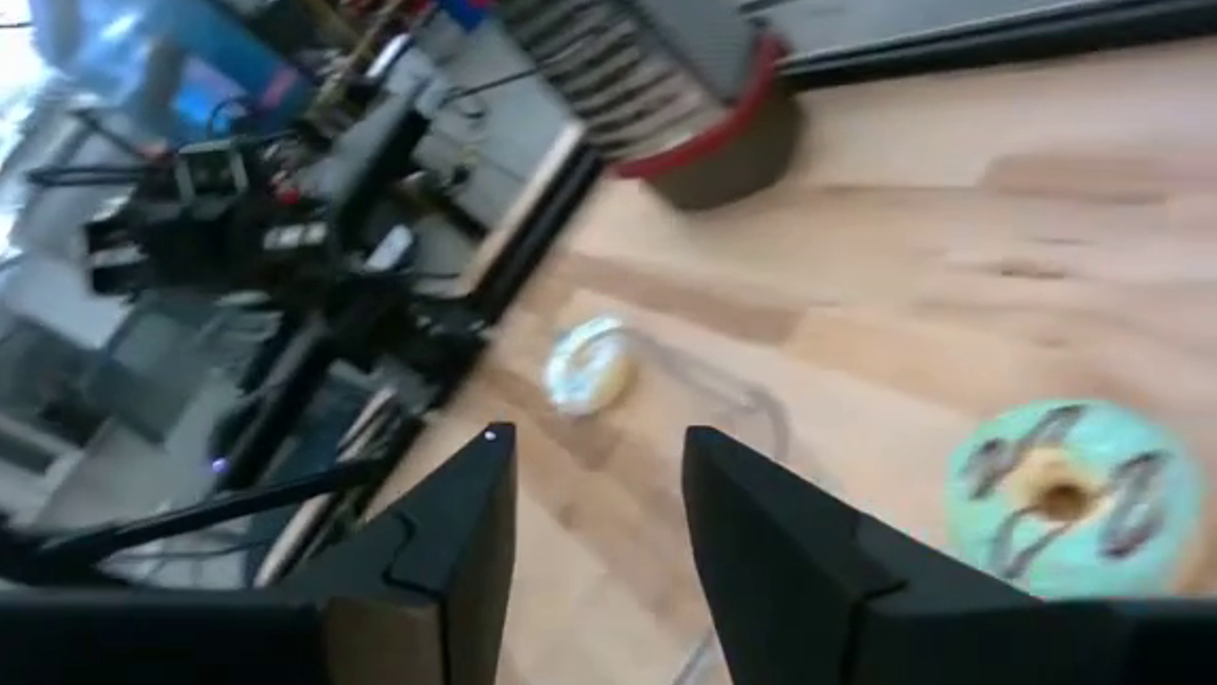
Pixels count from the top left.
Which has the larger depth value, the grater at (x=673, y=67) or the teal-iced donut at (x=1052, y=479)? grater
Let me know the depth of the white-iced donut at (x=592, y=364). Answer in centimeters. 53.5
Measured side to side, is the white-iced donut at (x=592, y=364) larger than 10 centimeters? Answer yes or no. no
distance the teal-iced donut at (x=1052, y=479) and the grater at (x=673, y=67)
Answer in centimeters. 33.9
